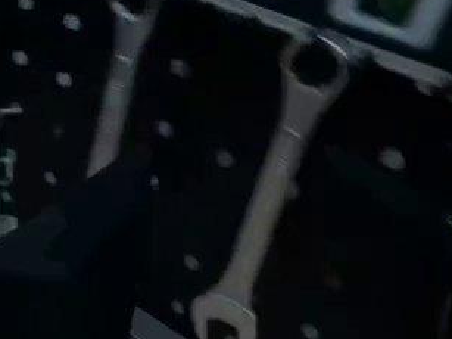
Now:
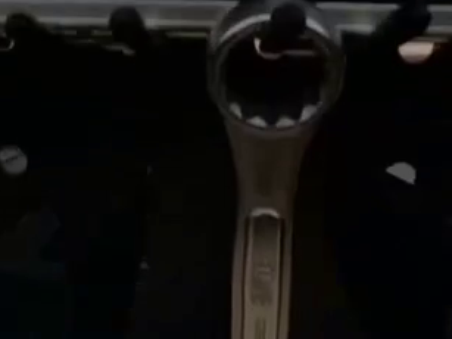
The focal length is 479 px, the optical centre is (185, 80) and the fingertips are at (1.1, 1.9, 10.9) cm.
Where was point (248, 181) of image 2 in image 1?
[289, 114]
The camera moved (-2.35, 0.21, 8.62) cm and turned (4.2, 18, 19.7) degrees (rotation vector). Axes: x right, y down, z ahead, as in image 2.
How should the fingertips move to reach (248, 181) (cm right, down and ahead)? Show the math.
In image 1: (289, 114)
Lens distortion: small
With the camera's turn undone = (289, 114) rotated by (-4.2, -18, -19.7) degrees = (151, 137)
Disparity in x = 151 - 248 = -97 px
Pixels from centre = 151 - 185 = -34 px
Depth = (focal length * move right - pixels from centre * move ahead) / disparity = (479 * (-2.35) - (-34) * 8.62) / (-97) = (-1125.65 - (-293.08)) / (-97) = -832.57 / (-97) = 8.6 cm
Right of the camera = (x - centre x) * depth / focal length = (248 - 185) * 8.6 / 479 = 1.1 cm
Down from the camera = (y - centre y) * depth / focal length = (181 - 80) * 8.6 / 479 = 1.8 cm
From the fingertips = (right, down, depth) - fingertips = (1.1, 1.8, 8.6) - (1.1, 1.9, 10.9) = (0.0, -0.1, -2.3) cm
Between the fingers? yes
